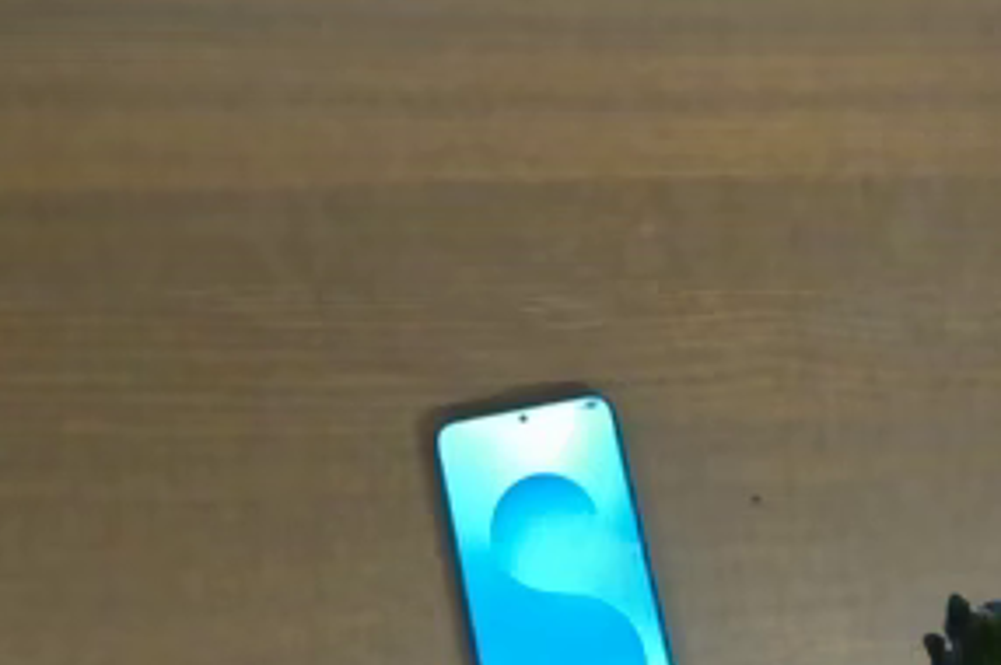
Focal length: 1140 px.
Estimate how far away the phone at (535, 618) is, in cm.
44.7
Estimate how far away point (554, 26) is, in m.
0.521
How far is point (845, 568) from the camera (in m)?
0.467
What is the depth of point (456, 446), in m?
0.458
